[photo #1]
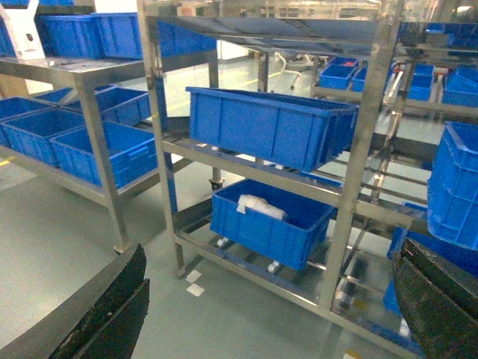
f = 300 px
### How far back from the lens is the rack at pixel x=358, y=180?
around 69.8 cm

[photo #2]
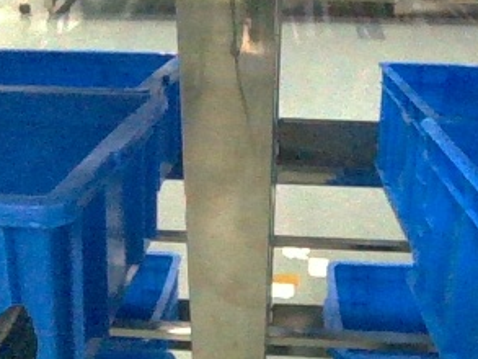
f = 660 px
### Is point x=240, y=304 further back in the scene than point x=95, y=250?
no

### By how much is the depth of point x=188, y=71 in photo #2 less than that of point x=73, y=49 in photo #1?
112.6 cm

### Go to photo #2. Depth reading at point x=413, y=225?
around 68.6 cm

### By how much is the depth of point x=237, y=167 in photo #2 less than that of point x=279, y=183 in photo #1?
54.2 cm

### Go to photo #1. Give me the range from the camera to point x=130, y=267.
around 8.5 cm

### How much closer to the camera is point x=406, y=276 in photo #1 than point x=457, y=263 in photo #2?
42.1 cm

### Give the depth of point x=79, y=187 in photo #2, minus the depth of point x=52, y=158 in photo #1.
-102.2 cm

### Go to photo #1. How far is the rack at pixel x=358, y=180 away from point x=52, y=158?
around 141.7 cm

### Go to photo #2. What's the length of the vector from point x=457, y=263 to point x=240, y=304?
around 26.7 cm

